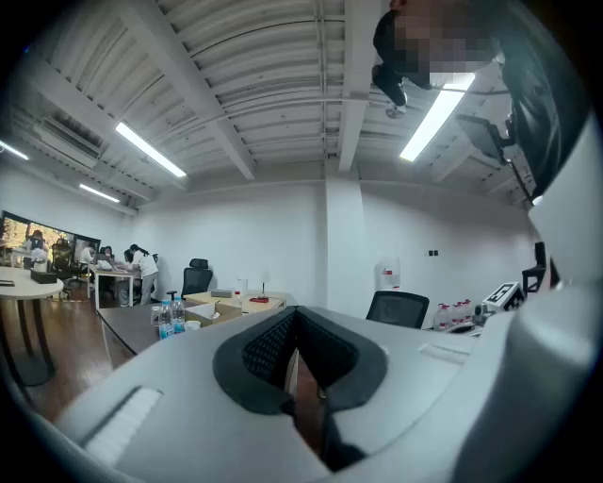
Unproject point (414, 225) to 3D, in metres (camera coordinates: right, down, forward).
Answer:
(1.858, -0.198, 1.879)

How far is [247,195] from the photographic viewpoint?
2.37 metres

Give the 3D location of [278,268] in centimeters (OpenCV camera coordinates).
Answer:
(-27.3, 44.7, 208.3)

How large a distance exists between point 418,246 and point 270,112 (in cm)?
280.2

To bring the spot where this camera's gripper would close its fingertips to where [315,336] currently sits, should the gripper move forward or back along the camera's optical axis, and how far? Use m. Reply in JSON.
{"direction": "back", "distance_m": 0.027}

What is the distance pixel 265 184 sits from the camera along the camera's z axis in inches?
91.98

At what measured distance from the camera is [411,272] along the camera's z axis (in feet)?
5.81

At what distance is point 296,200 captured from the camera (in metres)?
2.25

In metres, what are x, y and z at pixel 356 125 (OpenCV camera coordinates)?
(0.636, -1.194, 1.214)

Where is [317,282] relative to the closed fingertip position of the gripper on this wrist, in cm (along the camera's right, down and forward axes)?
(29.8, 58.2, 187.3)

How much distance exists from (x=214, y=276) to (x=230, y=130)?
2228mm

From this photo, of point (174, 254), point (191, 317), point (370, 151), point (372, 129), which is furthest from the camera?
point (174, 254)

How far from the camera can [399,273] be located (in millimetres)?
1598

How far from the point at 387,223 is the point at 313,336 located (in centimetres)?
232.4

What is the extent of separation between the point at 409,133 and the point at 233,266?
331.9 cm

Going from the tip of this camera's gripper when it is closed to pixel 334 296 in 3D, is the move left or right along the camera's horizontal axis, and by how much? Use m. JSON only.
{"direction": "right", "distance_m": 0.482}

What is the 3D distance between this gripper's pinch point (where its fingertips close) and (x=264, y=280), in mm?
1564

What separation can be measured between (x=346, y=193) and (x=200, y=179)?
113.33 inches

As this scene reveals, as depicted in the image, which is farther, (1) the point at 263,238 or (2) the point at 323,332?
(1) the point at 263,238

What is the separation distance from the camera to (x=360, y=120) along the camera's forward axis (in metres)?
1.14

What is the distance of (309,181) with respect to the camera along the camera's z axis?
225.3 cm

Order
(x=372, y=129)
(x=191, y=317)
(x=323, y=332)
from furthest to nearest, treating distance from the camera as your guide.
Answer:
(x=372, y=129)
(x=191, y=317)
(x=323, y=332)

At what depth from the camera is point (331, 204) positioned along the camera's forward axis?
1.96 meters

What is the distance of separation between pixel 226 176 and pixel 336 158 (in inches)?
80.45

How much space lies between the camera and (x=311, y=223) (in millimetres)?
2150

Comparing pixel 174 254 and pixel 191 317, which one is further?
pixel 174 254
